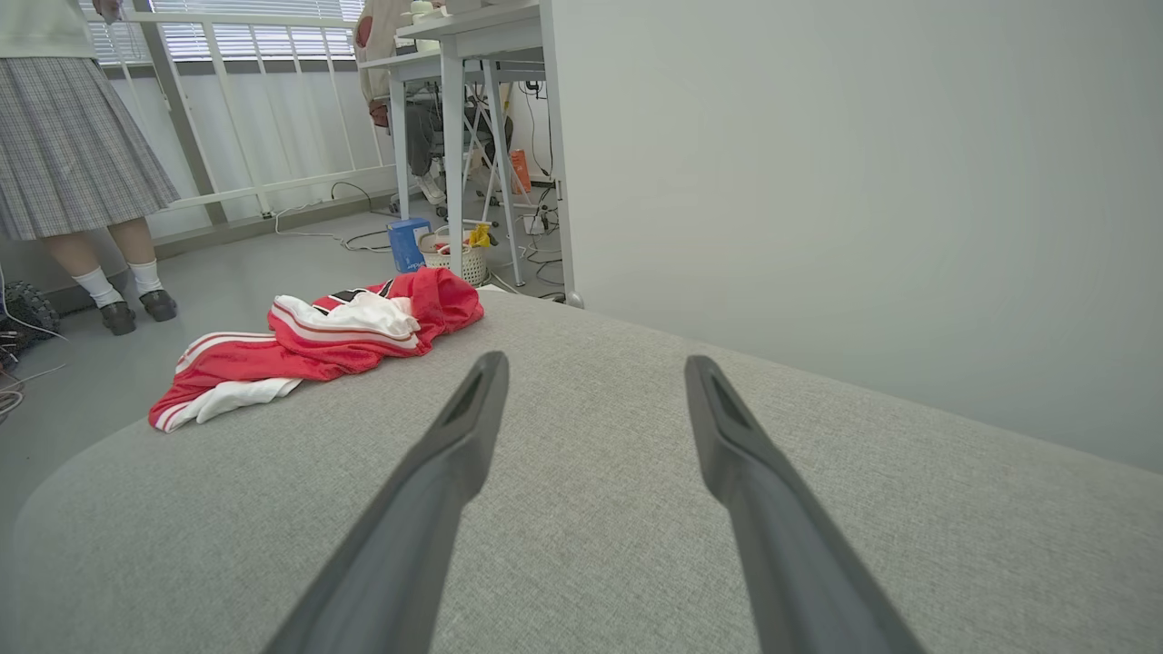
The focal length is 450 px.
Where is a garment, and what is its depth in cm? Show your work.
Pixel: (382, 321)
Edges: (174, 379), (473, 288)
Size in the image = √((473 − 174)² + (379 − 288)²) = 313 px
Real size ≈ 28.7 cm
Distance = focal length × real size / size in the image = 450 × 28.7 / 313 = 41.3 cm
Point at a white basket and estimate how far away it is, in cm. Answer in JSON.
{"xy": [474, 255], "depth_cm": 157.3}
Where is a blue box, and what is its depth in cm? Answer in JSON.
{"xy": [405, 230], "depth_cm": 172.3}
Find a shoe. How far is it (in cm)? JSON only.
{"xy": [159, 305], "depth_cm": 152.6}
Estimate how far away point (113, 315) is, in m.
1.42
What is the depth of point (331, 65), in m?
2.58
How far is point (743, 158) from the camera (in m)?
0.56
